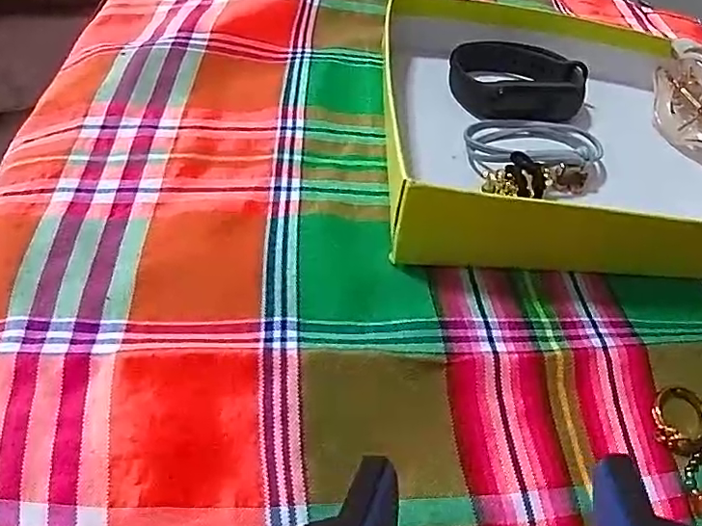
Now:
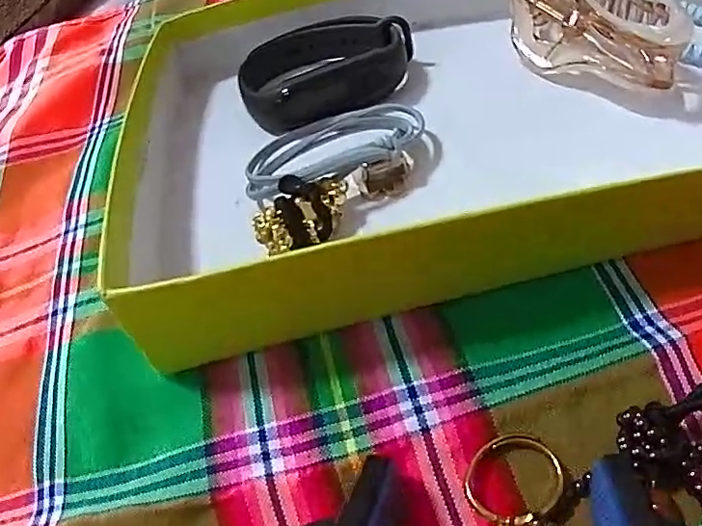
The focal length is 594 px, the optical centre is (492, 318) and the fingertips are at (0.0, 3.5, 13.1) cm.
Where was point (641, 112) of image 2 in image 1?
out of view
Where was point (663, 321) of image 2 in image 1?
out of view
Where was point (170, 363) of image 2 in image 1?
[412, 254]
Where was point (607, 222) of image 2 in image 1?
out of view
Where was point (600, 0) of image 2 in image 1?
out of view
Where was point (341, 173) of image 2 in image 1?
[549, 164]
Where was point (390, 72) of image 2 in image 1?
[570, 103]
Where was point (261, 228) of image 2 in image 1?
[493, 182]
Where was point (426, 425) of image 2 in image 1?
[606, 344]
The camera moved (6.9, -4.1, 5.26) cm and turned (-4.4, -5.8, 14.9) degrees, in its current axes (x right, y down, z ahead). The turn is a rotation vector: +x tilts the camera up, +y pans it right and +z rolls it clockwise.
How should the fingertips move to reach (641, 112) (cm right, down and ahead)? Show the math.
Match in image 1: out of view, so can't triangulate
Estimated depth ≈ 20.0 cm
Right of the camera ≈ 5.4 cm
Down from the camera ≈ -7.4 cm
From the fingertips = (right, down, depth) - fingertips = (5.4, -7.4, 20.0) - (0.0, 3.5, 13.1) = (5.4, -10.9, 6.9) cm
Between the fingers? no
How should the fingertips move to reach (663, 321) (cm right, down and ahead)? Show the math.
Match in image 1: out of view, so can't triangulate
Estimated depth ≈ 15.1 cm
Right of the camera ≈ 4.5 cm
Down from the camera ≈ 0.1 cm
From the fingertips = (right, down, depth) - fingertips = (4.5, 0.1, 15.1) - (0.0, 3.5, 13.1) = (4.5, -3.4, 2.0) cm
Between the fingers? no
